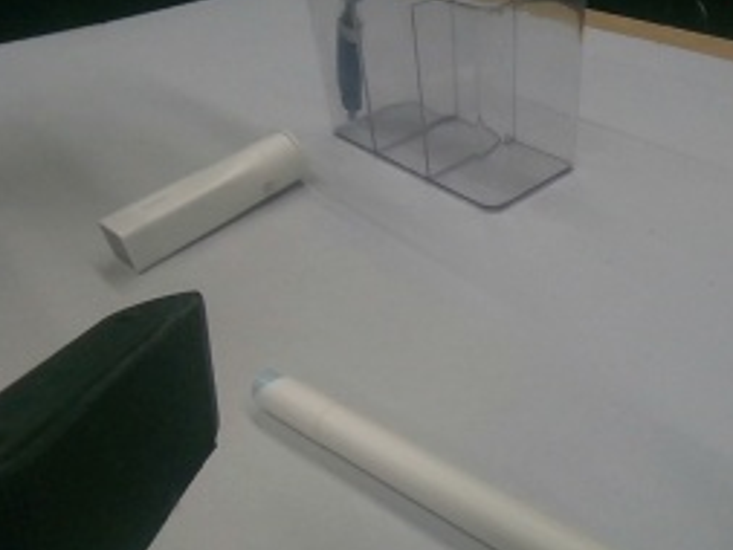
Input: Depth to the surface at (x=192, y=59), please. Answer in m. Roughly is fine. Digits only.
Output: 0.48
Input: What's the range from the camera to the surface at (x=702, y=479) in m? Roughly is fine. Digits only.
Output: 0.16
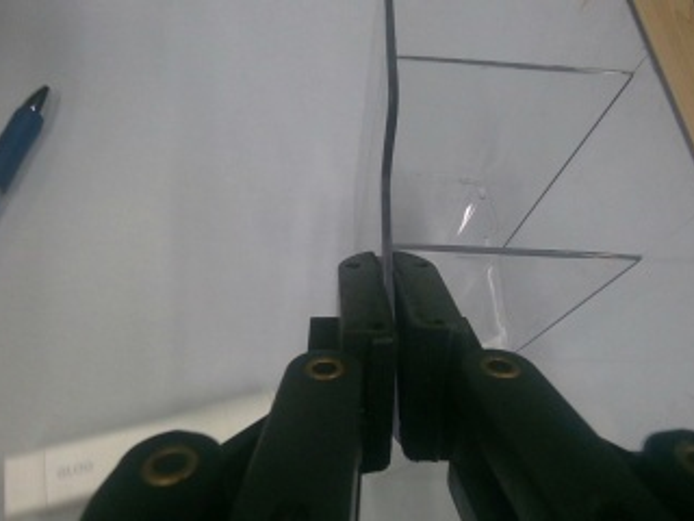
Input: Depth to the surface at (x=430, y=333), please. Answer in m. Roughly is fine. Digits only.
Output: 0.08
Input: What's the range from the camera to the surface at (x=463, y=92) in m? Roughly is fine. Digits only.
Output: 0.28
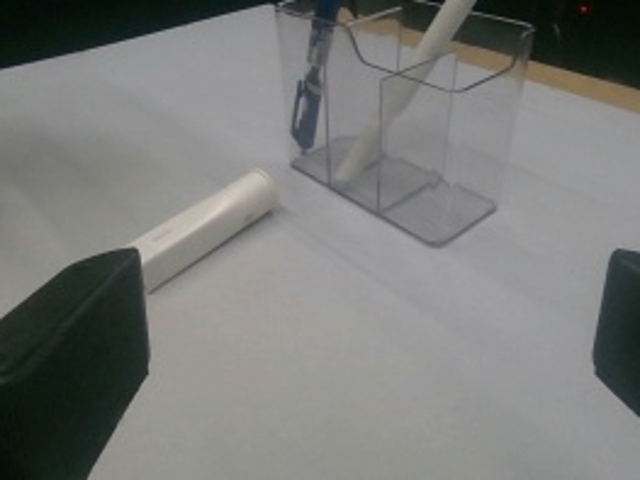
Input: Depth to the surface at (x=76, y=166), please. Answer in m. Roughly is fine. Digits only.
Output: 0.36
Input: What's the range from the camera to the surface at (x=288, y=400) in m? Roughly is fine. Digits only.
Output: 0.21
